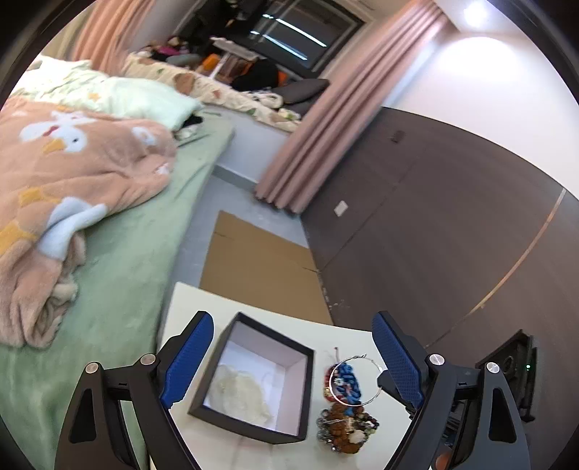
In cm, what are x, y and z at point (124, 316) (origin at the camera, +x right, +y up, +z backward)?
(-18.8, -7.3, -19.2)

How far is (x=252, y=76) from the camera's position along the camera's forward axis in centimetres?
132.8

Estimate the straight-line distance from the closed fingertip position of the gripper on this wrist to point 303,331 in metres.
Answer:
0.233

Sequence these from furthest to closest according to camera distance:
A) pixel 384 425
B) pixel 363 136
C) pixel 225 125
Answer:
pixel 363 136 → pixel 225 125 → pixel 384 425

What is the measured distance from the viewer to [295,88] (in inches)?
57.58

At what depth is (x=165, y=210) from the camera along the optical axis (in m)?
0.364

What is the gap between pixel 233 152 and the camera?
1.472 metres

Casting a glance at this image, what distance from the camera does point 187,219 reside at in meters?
0.407

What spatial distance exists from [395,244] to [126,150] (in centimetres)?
102.0

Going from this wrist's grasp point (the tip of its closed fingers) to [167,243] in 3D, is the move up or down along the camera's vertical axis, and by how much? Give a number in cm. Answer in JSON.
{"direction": "up", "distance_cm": 4.9}

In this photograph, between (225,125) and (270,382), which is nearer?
(270,382)

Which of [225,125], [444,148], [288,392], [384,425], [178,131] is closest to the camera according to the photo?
[288,392]

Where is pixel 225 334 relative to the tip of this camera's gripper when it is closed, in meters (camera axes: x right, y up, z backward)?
(-0.066, -0.049, -0.077)

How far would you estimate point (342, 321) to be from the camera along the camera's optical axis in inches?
41.26

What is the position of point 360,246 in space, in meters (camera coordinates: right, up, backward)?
(0.366, 0.031, -1.132)

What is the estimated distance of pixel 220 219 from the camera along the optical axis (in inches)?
47.90

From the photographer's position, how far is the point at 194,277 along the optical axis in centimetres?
83.4

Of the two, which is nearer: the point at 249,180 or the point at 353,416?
the point at 353,416

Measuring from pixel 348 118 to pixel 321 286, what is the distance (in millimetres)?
1142

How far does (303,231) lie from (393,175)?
0.833 metres

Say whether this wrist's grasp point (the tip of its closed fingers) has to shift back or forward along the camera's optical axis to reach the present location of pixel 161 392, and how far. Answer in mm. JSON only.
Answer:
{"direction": "back", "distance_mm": 76}

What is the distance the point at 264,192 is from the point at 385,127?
990 mm

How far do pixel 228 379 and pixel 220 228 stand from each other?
1.038 m

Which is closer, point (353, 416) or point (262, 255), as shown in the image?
point (353, 416)

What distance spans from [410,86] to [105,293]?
78.17 inches

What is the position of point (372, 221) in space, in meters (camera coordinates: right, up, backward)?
(0.427, 0.160, -1.112)

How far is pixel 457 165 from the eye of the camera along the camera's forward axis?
2.381ft
